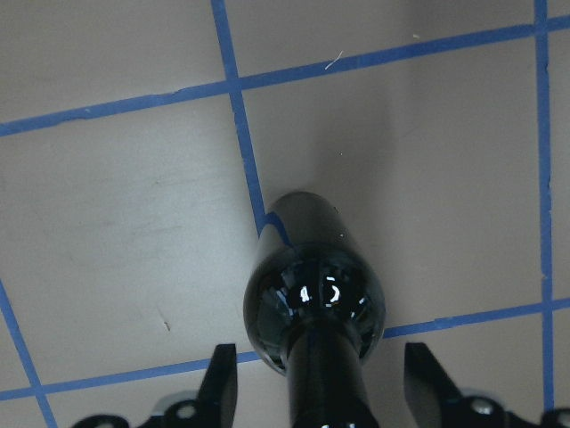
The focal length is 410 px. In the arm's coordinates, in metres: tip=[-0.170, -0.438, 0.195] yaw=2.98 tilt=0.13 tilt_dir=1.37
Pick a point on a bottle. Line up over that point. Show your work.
Bottle: at (313, 302)
Where the gripper would land: (302, 229)
Error right in the picture ≈ 0.000 m
Error up in the picture ≈ 0.014 m (as if seen from straight overhead; perspective puts the point's pixel below the landing spot)
Picture right, in the arm's axes = (cos(yaw), sin(yaw)) = (cos(2.98), sin(2.98)) = (-0.987, 0.161)
Picture up, in the arm's axes = (-sin(yaw), cos(yaw)) = (-0.161, -0.987)
Move = error right × picture right + error up × picture up = 0.000 × (-0.987, 0.161) + 0.014 × (-0.161, -0.987) = (-0.002, -0.014) m
Goal = tip + move = (-0.170, -0.438) + (-0.002, -0.014) = (-0.172, -0.452) m
Length of the move = √((-0.002)² + (-0.014)²) = 0.014 m
Lined up before moving (within 0.02 m)? 0.014 < 0.02, so yes
